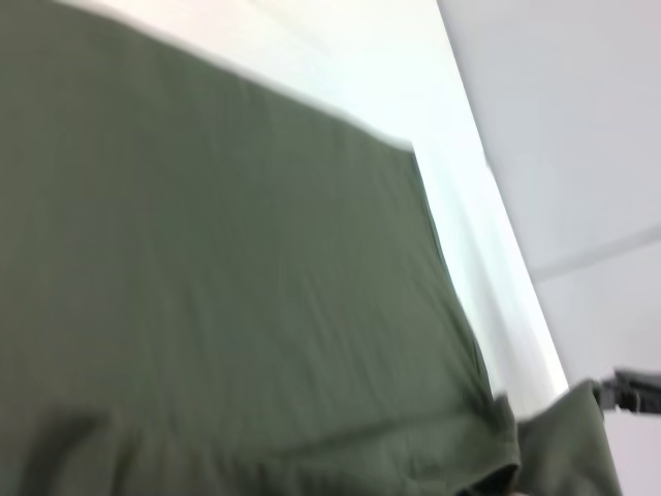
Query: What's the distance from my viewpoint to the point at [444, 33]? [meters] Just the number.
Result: 1.026
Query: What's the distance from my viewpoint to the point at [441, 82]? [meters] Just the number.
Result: 0.910
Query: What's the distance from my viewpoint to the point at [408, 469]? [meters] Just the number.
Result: 0.439
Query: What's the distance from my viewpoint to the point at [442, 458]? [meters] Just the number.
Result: 0.488
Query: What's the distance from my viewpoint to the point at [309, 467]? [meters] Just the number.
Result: 0.350
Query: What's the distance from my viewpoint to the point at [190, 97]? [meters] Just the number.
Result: 0.376
